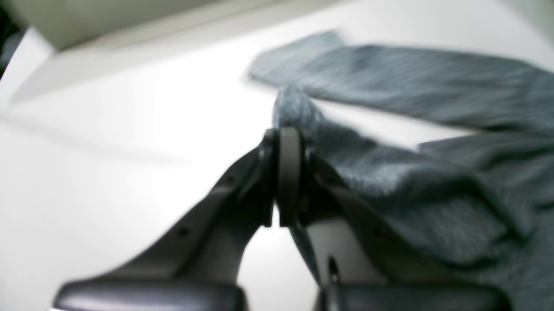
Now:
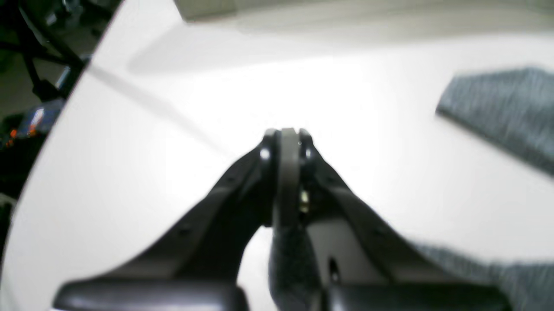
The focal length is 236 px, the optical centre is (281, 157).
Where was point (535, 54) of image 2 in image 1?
[318, 24]
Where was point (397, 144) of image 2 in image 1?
[217, 110]
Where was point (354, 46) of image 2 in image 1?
[193, 45]
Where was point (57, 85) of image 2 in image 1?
out of view
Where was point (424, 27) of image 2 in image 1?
[246, 21]
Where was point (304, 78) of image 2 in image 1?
[152, 78]
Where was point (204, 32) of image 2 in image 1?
[72, 58]
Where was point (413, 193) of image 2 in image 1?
[224, 142]
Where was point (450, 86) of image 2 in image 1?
[257, 60]
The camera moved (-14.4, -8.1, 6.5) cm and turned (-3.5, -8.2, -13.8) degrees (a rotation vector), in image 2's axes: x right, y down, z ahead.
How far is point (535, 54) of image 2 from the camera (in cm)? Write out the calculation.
In image 1: (318, 24)
Lens distortion: too large to triangulate
Depth ~ 27.3 cm
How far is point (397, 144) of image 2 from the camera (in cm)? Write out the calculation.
In image 1: (217, 110)
Lens distortion: small
Without the rotation = (217, 110) rotated by (3.5, 8.2, 13.8) degrees = (266, 86)
Shift in x = 266 - 397 = -131 px
Pixels from centre = 266 - 281 = -15 px
Depth = (focal length * move right - pixels from centre * move ahead) / shift = (236 * (-14.4) - (-15) * 6.5) / (-131) = (-3398.4 - (-97.5)) / (-131) = -3300.9 / (-131) = 25.2 cm
